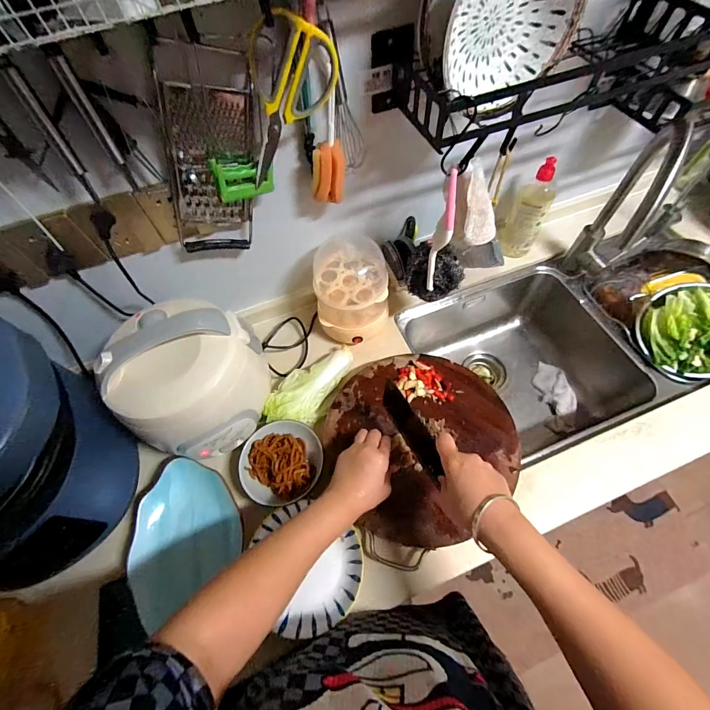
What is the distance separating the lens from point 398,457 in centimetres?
54.0

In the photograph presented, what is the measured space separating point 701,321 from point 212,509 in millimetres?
952

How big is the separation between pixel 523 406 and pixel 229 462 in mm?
692

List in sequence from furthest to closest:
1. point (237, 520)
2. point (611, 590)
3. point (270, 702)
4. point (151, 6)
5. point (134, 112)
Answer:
point (611, 590), point (237, 520), point (134, 112), point (270, 702), point (151, 6)

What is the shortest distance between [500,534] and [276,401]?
0.40 metres

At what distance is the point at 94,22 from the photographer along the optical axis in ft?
0.80

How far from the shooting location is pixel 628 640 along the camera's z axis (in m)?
0.27

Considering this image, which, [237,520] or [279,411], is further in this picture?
[279,411]

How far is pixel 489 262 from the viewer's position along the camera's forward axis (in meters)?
0.64

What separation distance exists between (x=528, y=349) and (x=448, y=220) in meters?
0.56

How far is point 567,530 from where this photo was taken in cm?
122.0

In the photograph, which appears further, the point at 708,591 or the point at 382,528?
the point at 708,591

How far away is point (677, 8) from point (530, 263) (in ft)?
1.42

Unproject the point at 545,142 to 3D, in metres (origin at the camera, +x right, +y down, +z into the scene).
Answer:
(0.368, -0.411, 0.664)

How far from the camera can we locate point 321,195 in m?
0.54

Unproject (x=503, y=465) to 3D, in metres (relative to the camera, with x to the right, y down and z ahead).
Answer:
(0.238, 0.178, 0.553)

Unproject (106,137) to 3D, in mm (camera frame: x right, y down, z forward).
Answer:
(-279, -244, 386)

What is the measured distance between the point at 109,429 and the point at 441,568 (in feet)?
1.84

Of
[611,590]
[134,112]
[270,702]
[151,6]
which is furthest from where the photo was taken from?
[611,590]

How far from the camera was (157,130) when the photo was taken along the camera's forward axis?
16.41 inches

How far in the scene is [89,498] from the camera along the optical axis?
0.48 meters

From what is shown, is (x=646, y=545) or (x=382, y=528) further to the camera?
(x=646, y=545)

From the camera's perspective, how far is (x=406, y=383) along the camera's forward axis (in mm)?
617
